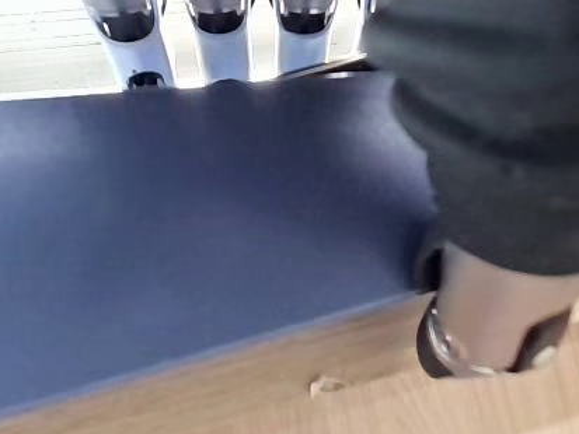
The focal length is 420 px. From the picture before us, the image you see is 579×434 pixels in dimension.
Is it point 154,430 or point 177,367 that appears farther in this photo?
point 154,430

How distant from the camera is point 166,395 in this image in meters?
0.09

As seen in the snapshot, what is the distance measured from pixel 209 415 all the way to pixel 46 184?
78 mm

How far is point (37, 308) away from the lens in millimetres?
77

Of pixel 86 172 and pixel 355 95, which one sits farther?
pixel 355 95

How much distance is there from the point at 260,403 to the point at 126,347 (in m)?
0.06

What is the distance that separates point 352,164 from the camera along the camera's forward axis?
0.330ft

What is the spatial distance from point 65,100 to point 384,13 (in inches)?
2.92

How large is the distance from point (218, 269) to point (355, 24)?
0.366ft

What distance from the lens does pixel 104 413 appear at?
3.41 inches

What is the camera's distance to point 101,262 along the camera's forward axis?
82 mm

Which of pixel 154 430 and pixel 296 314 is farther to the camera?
pixel 154 430

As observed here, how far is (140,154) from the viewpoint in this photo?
9.2cm

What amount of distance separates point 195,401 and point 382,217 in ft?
0.20

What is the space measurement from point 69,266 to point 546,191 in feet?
0.27

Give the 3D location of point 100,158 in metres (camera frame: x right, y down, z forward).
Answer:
(-0.040, -0.012, 0.089)

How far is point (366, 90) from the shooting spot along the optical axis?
110mm

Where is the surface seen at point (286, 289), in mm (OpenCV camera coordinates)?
(-1, 15, 87)

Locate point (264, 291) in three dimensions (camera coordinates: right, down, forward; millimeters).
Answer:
(-5, 15, 86)

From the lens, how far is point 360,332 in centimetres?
9.7

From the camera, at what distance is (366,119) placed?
107mm
